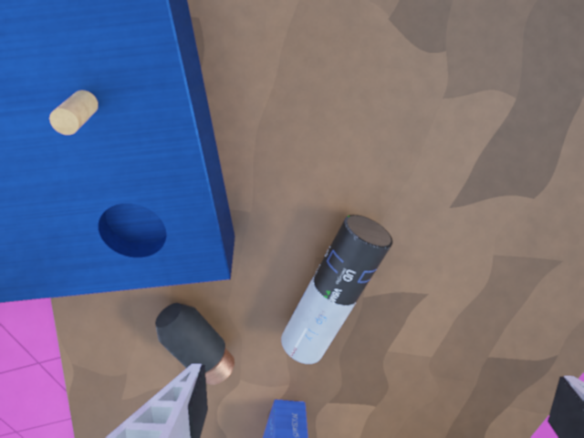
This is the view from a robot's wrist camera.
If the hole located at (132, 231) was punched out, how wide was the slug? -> about 0.9in
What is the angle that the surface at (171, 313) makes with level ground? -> about 90 degrees
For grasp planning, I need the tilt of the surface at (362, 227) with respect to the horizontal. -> about 90 degrees
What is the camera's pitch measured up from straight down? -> about 33 degrees
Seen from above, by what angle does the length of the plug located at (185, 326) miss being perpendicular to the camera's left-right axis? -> about 23 degrees
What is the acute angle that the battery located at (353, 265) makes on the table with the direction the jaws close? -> about 69 degrees
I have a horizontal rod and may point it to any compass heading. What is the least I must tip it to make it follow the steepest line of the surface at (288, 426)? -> about 90 degrees
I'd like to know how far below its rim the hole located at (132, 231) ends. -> about 0.3in
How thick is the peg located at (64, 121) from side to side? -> about 0.3in
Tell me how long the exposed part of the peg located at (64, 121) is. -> about 0.6in
